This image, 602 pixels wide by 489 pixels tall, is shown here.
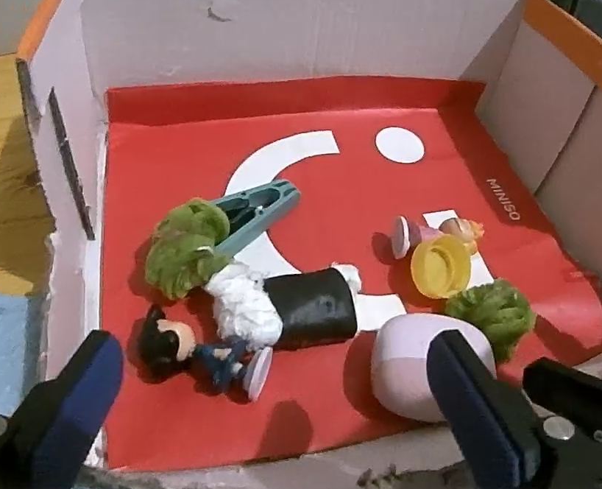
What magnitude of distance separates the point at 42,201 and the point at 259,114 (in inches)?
5.59

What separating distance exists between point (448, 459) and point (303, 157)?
18.5 centimetres

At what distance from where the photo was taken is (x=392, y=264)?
8.81 inches

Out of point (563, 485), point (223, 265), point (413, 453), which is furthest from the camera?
point (223, 265)

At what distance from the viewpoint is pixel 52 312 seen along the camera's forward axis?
13.4cm

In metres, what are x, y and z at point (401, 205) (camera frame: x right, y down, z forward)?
(0.056, -0.022, 0.249)

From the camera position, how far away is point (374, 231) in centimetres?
23.5

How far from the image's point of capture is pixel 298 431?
0.163 metres

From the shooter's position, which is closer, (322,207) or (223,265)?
(223,265)

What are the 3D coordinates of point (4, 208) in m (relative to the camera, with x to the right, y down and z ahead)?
(-0.167, -0.018, 0.216)

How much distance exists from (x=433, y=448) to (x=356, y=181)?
157mm

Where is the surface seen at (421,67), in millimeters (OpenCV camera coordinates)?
(82, -117, 279)

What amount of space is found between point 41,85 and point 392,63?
21.9 centimetres

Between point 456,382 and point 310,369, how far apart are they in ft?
0.324

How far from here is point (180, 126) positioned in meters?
0.261

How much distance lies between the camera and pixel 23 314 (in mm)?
177

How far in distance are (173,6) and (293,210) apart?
5.03 inches

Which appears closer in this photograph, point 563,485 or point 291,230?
point 563,485

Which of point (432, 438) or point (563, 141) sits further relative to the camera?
point (563, 141)

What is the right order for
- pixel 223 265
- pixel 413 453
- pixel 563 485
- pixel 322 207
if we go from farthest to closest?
pixel 322 207 → pixel 223 265 → pixel 413 453 → pixel 563 485

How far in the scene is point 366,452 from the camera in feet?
0.496

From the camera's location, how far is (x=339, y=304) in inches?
7.22

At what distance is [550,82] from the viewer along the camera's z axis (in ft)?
0.802
